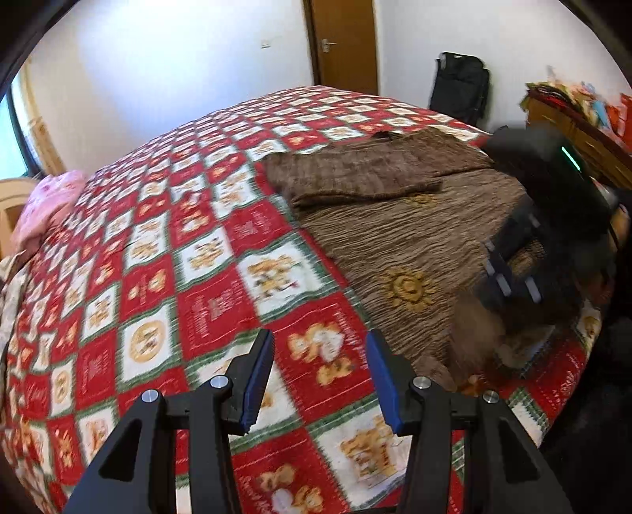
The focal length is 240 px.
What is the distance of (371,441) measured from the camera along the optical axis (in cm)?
13.8

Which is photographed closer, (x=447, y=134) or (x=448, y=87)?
(x=447, y=134)

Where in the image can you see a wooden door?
(344, 44)

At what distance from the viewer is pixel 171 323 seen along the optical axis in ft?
0.713

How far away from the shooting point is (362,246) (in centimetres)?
25.1

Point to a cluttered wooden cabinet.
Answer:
[578,121]

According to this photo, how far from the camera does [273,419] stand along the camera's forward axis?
0.155m

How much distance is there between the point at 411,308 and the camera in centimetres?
20.1

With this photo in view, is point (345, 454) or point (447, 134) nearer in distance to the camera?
point (345, 454)

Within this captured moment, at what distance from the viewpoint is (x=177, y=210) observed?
0.369 metres

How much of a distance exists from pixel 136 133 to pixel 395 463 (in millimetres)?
2239

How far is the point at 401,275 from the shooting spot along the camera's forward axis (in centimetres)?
22.3

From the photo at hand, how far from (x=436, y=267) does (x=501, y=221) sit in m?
0.148

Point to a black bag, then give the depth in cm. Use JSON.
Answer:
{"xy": [460, 87], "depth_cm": 116.8}

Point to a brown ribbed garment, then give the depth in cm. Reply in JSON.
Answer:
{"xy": [399, 222], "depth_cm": 26.9}

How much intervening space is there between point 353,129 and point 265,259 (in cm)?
43.2

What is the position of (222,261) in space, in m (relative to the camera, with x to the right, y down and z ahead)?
(-0.108, -0.009, 0.268)

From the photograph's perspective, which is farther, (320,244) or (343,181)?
(343,181)

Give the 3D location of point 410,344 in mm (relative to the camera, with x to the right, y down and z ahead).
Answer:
(78, 62, 182)

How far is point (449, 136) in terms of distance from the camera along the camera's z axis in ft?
1.327

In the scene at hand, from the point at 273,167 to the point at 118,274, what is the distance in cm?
30.1
